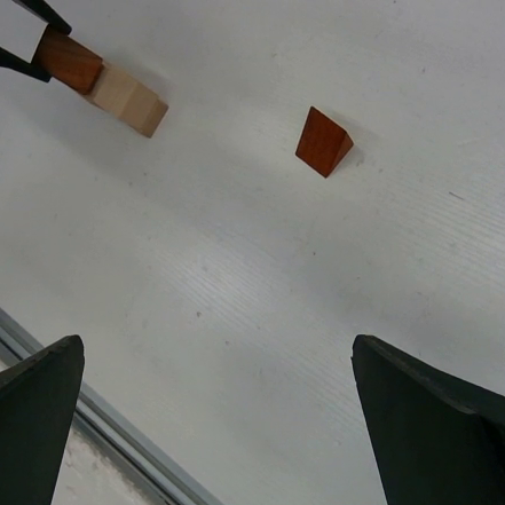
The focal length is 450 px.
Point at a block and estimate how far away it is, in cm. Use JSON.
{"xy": [325, 143], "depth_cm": 28.5}
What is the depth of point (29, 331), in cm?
42.3
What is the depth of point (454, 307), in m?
0.268
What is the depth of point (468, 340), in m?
0.265
